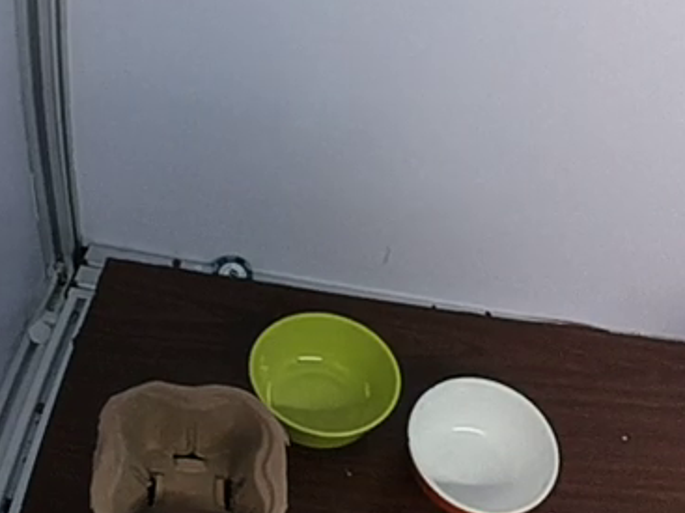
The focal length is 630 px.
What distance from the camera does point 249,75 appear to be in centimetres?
47.4

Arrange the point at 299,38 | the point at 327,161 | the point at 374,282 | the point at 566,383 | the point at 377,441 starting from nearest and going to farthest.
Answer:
the point at 299,38
the point at 377,441
the point at 327,161
the point at 566,383
the point at 374,282

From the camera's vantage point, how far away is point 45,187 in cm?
52.0

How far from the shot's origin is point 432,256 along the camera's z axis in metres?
0.589

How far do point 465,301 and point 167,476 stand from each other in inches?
14.48

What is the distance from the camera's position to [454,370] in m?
0.549

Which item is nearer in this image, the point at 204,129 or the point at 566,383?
the point at 204,129

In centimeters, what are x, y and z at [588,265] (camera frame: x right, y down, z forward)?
(24.4, 0.9, 58.9)

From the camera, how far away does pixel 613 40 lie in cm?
43.6

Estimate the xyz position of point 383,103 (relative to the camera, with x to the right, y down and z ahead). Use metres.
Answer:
(0.032, -0.121, 0.486)

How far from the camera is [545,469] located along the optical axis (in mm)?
428

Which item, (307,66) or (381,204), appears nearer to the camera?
(307,66)

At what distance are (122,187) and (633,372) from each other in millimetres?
533

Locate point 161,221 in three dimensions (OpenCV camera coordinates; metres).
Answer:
(-0.171, -0.033, 0.576)

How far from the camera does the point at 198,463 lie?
1.174ft

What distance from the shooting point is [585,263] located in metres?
0.587

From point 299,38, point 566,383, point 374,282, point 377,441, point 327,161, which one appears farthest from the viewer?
point 374,282

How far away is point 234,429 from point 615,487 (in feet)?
1.109

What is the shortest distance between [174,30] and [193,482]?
0.324 meters

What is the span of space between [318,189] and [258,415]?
0.247m

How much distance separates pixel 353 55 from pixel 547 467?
341 mm

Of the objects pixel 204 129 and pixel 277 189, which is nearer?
pixel 204 129

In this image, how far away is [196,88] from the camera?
48.2cm
